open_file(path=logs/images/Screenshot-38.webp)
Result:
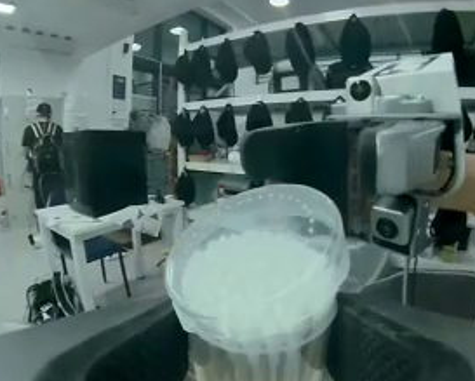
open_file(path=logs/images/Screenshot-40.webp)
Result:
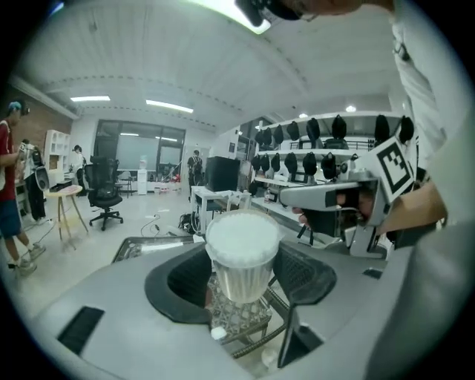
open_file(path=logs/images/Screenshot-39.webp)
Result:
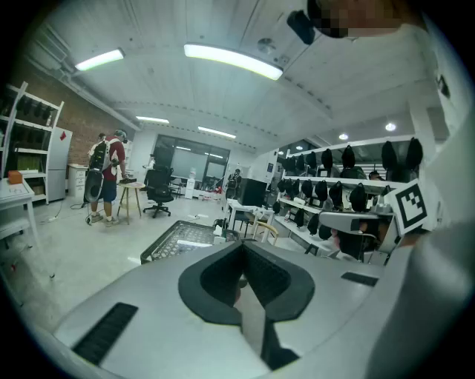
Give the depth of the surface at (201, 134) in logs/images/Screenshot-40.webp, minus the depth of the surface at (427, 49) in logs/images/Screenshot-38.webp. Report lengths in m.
3.0m
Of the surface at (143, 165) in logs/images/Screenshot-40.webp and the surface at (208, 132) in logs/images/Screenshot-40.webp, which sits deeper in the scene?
The surface at (208, 132) in logs/images/Screenshot-40.webp
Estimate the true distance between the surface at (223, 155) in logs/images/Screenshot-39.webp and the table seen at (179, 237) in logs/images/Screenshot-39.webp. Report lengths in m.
4.9m
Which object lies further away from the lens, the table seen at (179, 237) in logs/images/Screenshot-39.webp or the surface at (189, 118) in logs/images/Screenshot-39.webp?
The surface at (189, 118) in logs/images/Screenshot-39.webp
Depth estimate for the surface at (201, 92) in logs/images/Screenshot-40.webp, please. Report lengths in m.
2.2m
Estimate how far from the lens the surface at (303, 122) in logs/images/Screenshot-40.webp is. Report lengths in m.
1.2m
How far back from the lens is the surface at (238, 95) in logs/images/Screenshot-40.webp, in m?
2.2m
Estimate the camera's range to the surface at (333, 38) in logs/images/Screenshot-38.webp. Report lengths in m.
1.5m
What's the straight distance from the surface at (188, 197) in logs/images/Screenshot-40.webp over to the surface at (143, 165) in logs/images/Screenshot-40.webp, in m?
2.0m
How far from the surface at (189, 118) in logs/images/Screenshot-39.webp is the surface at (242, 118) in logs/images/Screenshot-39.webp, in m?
1.9m
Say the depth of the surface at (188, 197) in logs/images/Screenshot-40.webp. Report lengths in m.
3.5m
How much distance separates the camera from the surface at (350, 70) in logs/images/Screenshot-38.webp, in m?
1.4m
